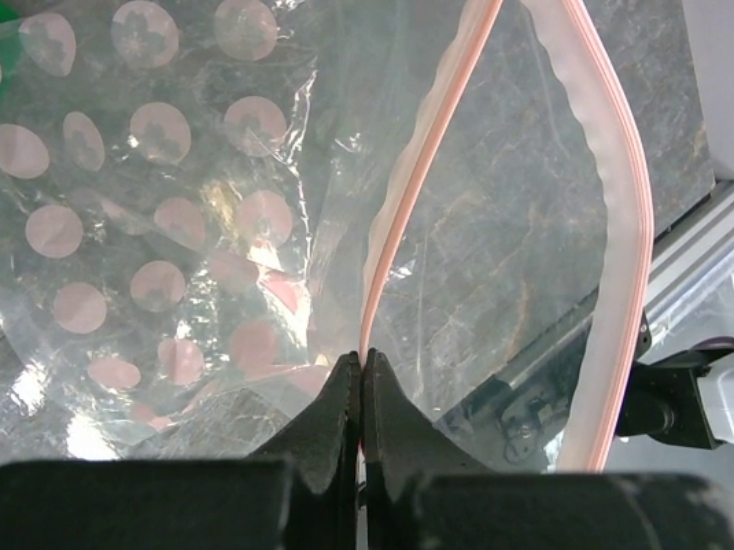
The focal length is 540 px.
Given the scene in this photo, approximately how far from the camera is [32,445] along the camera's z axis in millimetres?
317

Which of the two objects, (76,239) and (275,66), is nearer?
(76,239)

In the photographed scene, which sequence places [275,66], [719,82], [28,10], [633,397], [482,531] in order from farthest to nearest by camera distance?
[719,82], [633,397], [275,66], [28,10], [482,531]

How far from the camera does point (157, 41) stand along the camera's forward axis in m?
0.32

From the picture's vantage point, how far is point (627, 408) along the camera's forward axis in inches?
16.83

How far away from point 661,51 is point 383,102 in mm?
307

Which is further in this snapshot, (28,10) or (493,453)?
(493,453)

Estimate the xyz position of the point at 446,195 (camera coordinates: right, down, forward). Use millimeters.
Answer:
(63, -62, 426)

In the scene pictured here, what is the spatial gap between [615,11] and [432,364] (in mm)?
347

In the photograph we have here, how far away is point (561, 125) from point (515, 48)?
0.262 feet

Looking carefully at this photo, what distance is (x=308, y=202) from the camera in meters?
0.37

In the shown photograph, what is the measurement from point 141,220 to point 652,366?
39.2 centimetres

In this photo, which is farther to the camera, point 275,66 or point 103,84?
point 275,66

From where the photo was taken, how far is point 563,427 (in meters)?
0.52

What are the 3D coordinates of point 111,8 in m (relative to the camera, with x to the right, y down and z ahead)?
(-0.142, -0.148, 0.303)

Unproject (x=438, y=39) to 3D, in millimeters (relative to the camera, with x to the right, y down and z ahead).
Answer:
(52, -172, 399)

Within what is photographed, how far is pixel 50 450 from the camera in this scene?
0.32 meters

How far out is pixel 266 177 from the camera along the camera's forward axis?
356 mm

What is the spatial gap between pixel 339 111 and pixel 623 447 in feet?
1.57

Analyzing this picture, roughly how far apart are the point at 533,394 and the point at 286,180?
30.7 centimetres

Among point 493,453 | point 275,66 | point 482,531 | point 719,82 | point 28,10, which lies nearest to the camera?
point 482,531

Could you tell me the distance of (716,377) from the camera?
37.5 cm

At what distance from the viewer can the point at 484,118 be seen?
431mm
